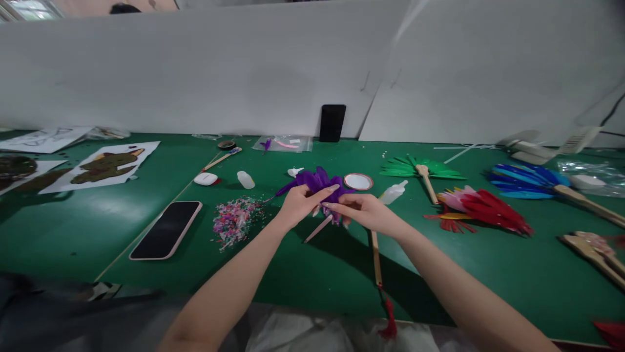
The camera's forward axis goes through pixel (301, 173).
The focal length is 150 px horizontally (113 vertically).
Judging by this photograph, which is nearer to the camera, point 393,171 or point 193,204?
point 193,204

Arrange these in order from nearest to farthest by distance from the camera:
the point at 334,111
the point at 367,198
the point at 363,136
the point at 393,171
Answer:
1. the point at 367,198
2. the point at 393,171
3. the point at 334,111
4. the point at 363,136

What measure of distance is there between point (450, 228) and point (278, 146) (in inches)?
21.09

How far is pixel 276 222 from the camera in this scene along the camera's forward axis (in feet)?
0.796

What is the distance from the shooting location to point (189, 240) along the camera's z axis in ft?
1.019

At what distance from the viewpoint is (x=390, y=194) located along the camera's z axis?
320 millimetres

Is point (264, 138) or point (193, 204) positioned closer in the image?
point (193, 204)

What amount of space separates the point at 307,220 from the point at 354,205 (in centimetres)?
11.9

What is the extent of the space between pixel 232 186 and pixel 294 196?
242 millimetres

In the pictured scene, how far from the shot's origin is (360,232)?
30.5 centimetres

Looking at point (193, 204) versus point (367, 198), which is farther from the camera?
point (193, 204)

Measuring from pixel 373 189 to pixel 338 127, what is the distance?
1.016 ft

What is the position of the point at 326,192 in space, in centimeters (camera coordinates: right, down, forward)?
(4.0, 4.0, 25.1)

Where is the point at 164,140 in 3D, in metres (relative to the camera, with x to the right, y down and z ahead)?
(-0.557, -0.185, 0.626)

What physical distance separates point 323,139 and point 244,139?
1.049ft

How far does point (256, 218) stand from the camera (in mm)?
340

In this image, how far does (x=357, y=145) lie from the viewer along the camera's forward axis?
56.0 centimetres

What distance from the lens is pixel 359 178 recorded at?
1.365 ft

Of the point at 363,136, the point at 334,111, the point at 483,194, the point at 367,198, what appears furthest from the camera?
the point at 363,136

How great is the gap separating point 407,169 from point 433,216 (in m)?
0.185

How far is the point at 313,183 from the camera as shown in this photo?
0.262 metres

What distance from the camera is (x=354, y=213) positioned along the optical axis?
0.756 feet

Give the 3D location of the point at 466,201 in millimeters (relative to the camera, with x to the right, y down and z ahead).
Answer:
(343, 74, 321)
